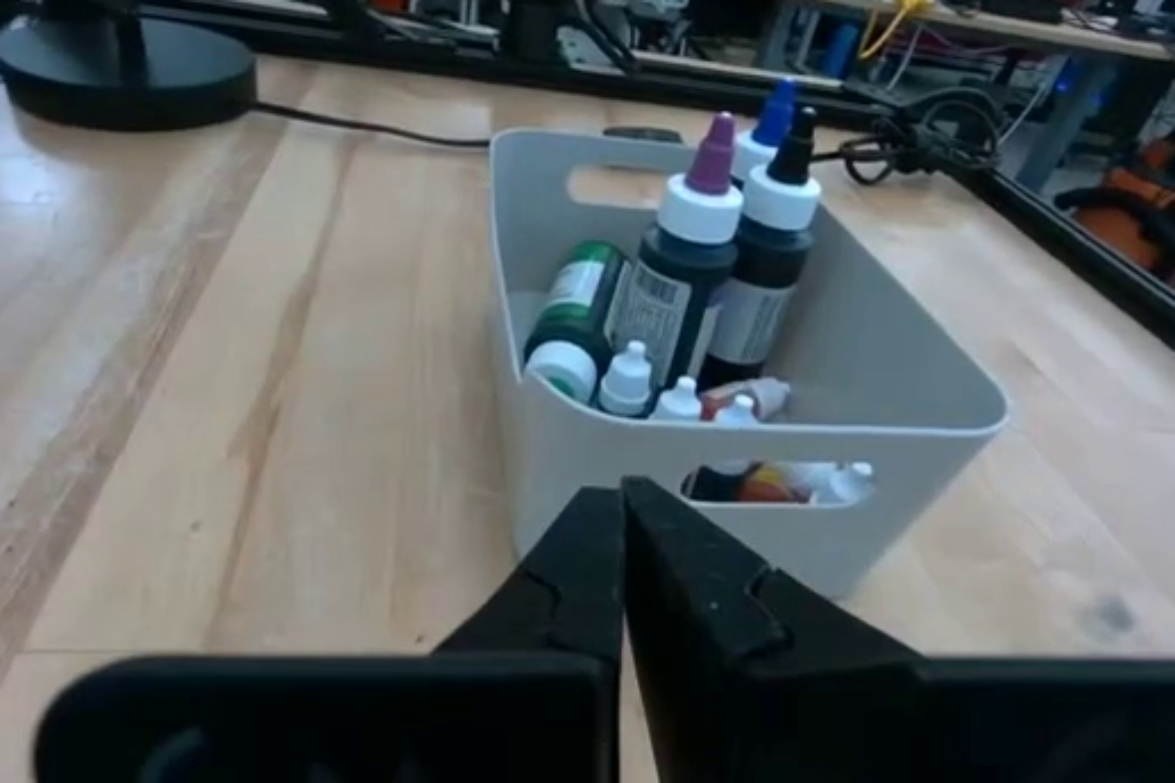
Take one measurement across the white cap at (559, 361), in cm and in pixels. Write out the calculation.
Actual size ≈ 2.5 cm
Edges: (537, 348), (595, 384)
Apparent size = sqrt((595 - 537)^2 + (384 - 348)^2) = 68 px
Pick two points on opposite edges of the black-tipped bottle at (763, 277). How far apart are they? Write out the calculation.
Actual size ≈ 10.7 cm
Edges: (739, 381), (803, 109)
Apparent size = sqrt((803 - 739)^2 + (381 - 109)^2) = 279 px
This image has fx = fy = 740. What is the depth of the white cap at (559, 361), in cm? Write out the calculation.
Distance = focal length * actual size / apparent size = 740 * 2.5 / 68 = 27.2 cm
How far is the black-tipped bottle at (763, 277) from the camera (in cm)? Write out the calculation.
Distance = focal length * actual size / apparent size = 740 * 10.7 / 279 = 28.4 cm
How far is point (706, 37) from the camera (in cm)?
227.2
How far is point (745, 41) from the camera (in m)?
2.341
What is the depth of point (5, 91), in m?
0.463
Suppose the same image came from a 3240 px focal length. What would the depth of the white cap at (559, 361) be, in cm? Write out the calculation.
Distance = focal length * actual size / apparent size = 3240 * 2.5 / 68 = 119.1 cm
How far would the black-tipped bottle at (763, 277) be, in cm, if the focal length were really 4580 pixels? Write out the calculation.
Distance = focal length * actual size / apparent size = 4580 * 10.7 / 279 = 175.6 cm
